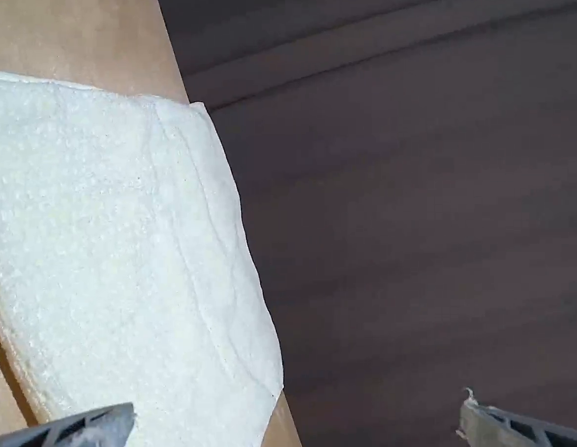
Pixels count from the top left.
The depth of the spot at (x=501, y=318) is 101.8 cm.
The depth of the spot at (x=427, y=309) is 104.0 cm.
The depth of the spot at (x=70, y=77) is 29.3 cm.
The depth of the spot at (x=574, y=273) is 98.1 cm.
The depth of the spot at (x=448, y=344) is 104.4 cm.
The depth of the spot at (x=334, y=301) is 106.9 cm.
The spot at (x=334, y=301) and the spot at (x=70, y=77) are 85.3 cm apart.
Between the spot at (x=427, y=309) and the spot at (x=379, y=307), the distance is 10.6 cm.
